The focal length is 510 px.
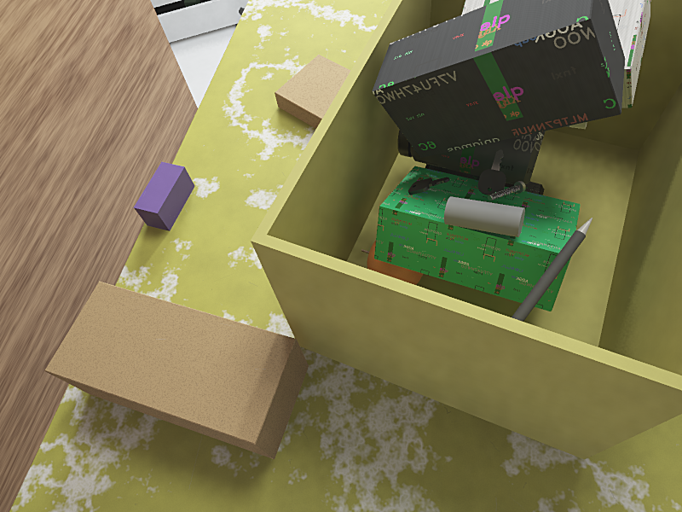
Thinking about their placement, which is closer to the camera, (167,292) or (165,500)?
(165,500)

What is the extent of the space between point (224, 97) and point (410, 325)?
0.528 metres

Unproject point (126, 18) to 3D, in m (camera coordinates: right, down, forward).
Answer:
(-0.377, -0.418, 0.904)

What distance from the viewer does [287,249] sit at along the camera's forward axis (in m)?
0.364

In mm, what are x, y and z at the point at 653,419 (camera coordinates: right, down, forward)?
(209, 109, 343)

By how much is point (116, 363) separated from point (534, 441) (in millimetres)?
402

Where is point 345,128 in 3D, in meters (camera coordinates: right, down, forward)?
(0.004, -0.113, 0.457)

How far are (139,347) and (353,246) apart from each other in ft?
0.852

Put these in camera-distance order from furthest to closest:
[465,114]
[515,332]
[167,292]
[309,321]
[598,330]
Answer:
[167,292] > [598,330] > [309,321] > [465,114] > [515,332]

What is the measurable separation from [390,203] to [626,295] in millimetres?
243

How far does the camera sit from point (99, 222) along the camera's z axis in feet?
2.984

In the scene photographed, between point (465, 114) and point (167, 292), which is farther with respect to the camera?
point (167, 292)

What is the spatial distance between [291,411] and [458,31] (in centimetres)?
38.5

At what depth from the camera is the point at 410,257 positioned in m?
0.483

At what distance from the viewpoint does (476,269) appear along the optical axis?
0.459 m

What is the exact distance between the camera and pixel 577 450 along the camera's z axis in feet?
1.533

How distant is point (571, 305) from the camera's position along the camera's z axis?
0.553 metres

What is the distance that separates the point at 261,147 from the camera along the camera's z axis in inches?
27.88

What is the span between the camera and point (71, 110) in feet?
2.641

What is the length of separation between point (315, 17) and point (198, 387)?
63.7 centimetres

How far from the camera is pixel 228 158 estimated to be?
703 mm

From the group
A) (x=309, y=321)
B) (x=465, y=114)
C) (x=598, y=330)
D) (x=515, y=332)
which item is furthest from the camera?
(x=598, y=330)
